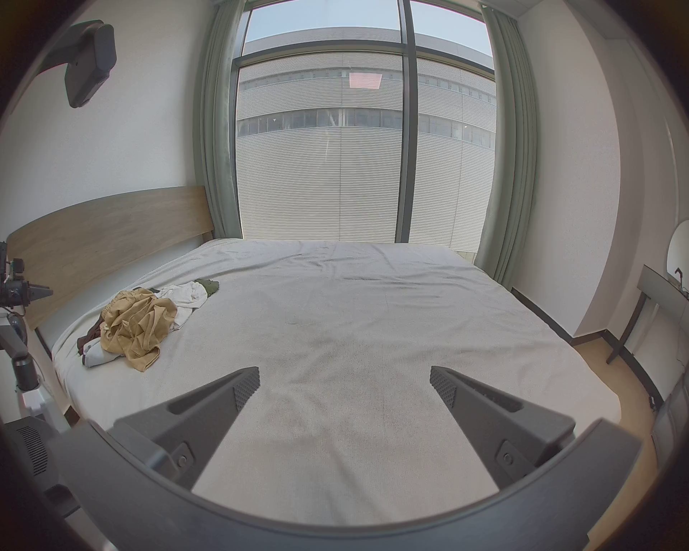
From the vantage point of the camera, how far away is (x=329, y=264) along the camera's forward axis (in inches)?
36.67

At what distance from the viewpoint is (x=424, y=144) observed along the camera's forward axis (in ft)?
3.714

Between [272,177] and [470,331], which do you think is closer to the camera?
[470,331]

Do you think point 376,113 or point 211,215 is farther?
point 211,215

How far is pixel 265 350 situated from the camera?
415 millimetres

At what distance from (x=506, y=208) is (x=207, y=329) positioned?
1.890m

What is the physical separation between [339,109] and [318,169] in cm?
51.5

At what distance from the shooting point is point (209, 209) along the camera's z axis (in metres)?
1.308

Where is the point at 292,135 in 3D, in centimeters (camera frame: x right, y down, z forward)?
(-40.6, -111.2, 122.3)

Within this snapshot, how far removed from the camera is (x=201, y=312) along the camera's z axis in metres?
0.523

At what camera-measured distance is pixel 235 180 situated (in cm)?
132.8

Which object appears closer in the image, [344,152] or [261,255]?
[261,255]

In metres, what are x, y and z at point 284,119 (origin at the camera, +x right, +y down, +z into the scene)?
(-0.476, -1.242, 1.171)

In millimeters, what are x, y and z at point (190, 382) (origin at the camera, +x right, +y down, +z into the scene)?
(-336, 234, 300)

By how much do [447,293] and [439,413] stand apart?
50.8 cm

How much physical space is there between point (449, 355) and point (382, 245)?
0.967 meters

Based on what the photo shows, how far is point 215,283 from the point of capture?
0.662 metres

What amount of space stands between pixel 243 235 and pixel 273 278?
3.333 feet

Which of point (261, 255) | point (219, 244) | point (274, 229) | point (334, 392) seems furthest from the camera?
point (274, 229)

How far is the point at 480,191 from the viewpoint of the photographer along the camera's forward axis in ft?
3.983

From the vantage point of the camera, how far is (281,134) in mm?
1221

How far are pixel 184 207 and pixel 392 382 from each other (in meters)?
1.623

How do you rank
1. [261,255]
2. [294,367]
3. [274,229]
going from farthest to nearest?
[274,229]
[261,255]
[294,367]
